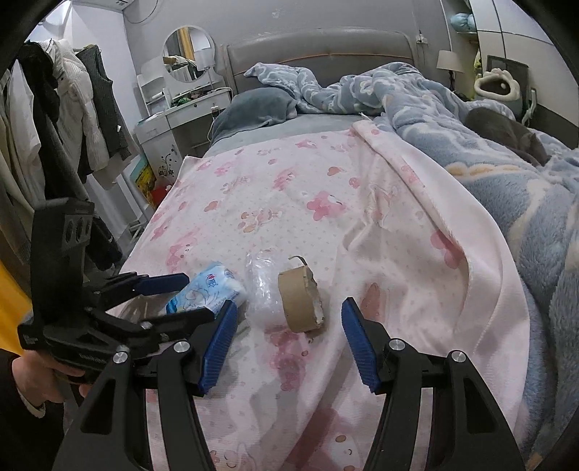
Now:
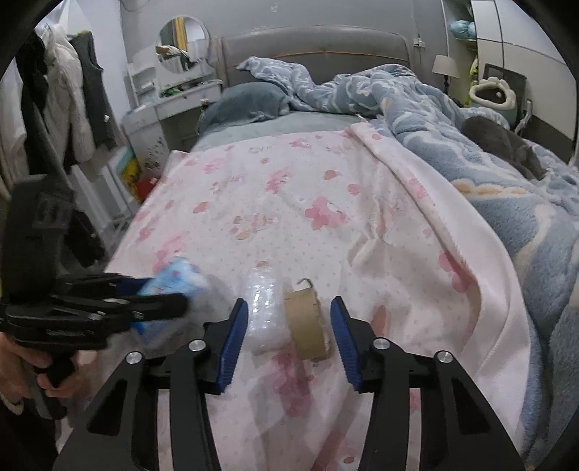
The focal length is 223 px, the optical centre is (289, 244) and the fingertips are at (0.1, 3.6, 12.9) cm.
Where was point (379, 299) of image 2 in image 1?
[371, 277]
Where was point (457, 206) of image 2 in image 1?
[449, 187]
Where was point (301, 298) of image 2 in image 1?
[293, 274]
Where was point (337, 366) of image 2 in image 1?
[329, 339]
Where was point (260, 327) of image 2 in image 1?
[260, 308]
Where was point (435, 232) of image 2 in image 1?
[426, 213]
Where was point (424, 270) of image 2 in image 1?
[418, 250]
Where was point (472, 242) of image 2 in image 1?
[463, 219]
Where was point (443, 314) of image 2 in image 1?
[439, 293]
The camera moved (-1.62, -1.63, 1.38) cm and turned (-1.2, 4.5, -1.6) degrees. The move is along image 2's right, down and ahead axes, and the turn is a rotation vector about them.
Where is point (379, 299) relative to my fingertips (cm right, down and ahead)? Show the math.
Same point in image 1: (371, 277)
Lens distortion: too large to triangulate
Estimated depth: about 14.9 cm
Right of the camera: about 6.6 cm
Down from the camera: about 4.0 cm
From the fingertips = (right, down, depth) - fingertips = (6.6, 4.0, 14.9) - (0.1, 3.6, 12.9) = (6.5, 0.4, 2.0) cm
Would the fingertips close on that exact spot? no
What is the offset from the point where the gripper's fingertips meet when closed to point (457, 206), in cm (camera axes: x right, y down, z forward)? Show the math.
Same point in image 1: (449, 187)
Lens distortion: too large to triangulate
Estimated depth: about 14.0 cm
Right of the camera: about 13.6 cm
Down from the camera: about -3.0 cm
From the fingertips = (right, down, depth) - fingertips = (13.6, -3.0, 14.0) - (0.1, 3.6, 12.9) = (13.5, -6.6, 1.1) cm
Would the fingertips close on that exact spot? no
